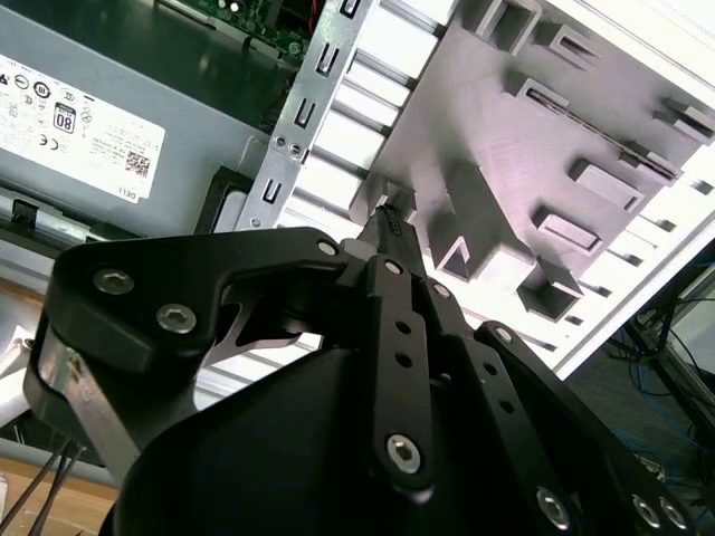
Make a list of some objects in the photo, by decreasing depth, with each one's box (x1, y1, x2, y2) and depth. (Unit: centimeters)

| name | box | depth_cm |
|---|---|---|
| gray plastic panel | [371, 0, 712, 278] | 33.4 |
| gray plastic panel | [0, 2, 267, 236] | 19.6 |

